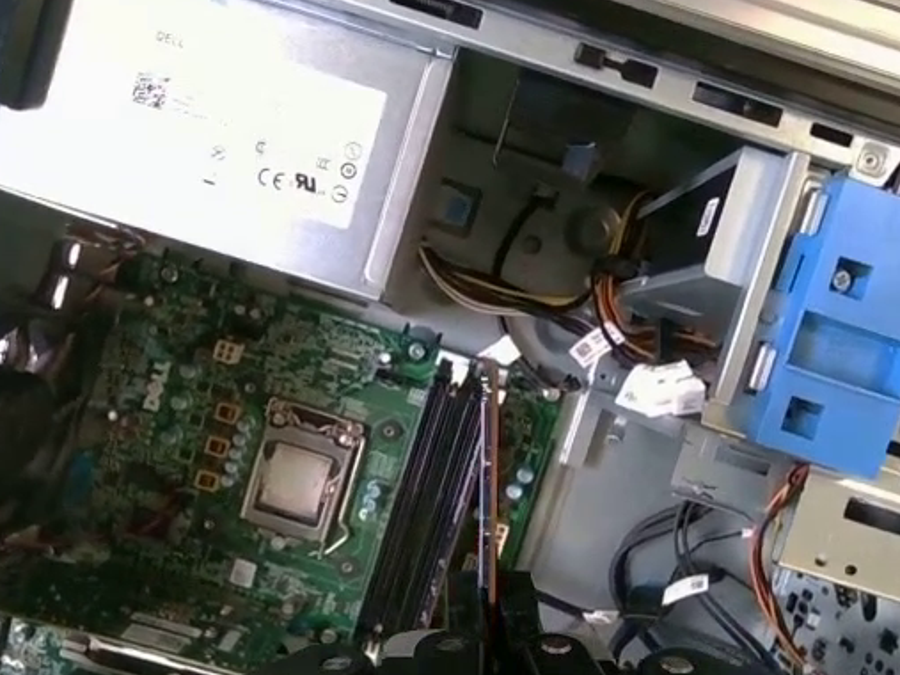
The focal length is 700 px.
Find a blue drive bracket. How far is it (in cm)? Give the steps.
Pixel: (860, 286)
Edges: (802, 457), (890, 194)
Size in pixels = sqrt((890 - 802)**2 + (457 - 194)**2) = 277 px
Actual size ~ 8.1 cm
Distance from the camera = focal length * actual size / size in pixels = 700 * 8.1 / 277 = 20.5 cm
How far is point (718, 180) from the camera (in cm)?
22.5
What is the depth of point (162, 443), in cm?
36.3
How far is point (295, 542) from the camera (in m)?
0.36
